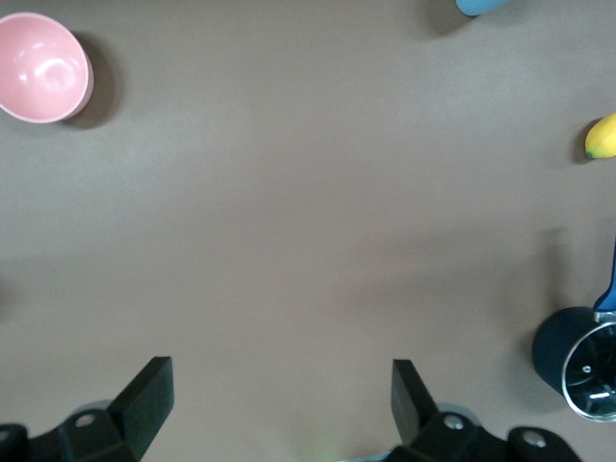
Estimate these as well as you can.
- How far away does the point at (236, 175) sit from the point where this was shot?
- 57.8cm
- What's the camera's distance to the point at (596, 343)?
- 60.2cm
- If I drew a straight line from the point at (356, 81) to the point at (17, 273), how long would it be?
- 60.8cm
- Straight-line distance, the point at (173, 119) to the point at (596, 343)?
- 76.0cm
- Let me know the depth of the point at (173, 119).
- 55.9cm
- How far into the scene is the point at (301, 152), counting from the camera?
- 57.9cm
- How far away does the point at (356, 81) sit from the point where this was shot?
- 56.7cm
